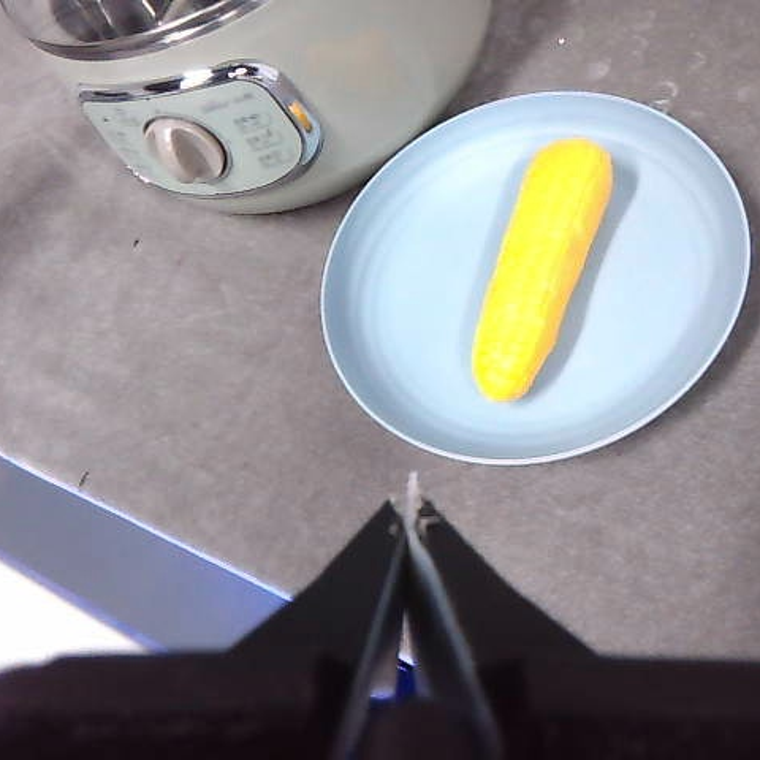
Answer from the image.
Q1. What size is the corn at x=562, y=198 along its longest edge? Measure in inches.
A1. Tip to tip, the corn at x=562, y=198 measures about 5in.

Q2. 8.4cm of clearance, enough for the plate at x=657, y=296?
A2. no

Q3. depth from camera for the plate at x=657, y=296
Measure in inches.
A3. In camera coordinates, the plate at x=657, y=296 has a depth of 13in.

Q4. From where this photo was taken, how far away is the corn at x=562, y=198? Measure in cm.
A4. Along the camera's viewing axis, the corn at x=562, y=198 is 32cm out.

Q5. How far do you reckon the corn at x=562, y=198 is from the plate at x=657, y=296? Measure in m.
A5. The real-world distance between the corn at x=562, y=198 and the plate at x=657, y=296 is approximately 0.06m.

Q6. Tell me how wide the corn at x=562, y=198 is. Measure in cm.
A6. The real-world width of the corn at x=562, y=198 is close to 4cm.

